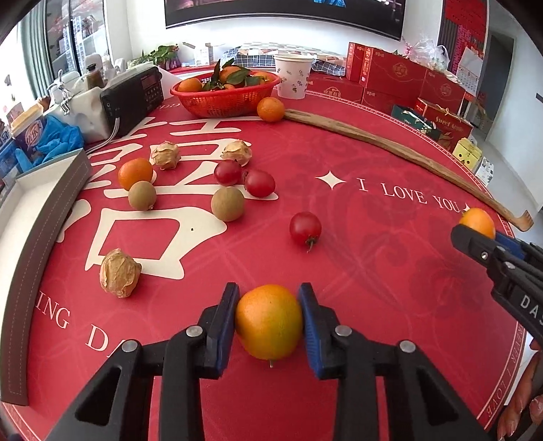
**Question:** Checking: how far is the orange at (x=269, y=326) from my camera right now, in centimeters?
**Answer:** About 8.7 cm.

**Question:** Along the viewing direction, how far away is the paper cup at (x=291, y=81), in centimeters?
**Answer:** About 33.0 cm from the camera.

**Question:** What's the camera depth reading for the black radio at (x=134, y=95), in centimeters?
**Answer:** Roughly 26.7 cm from the viewpoint.

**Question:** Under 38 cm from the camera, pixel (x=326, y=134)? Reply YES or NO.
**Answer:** YES

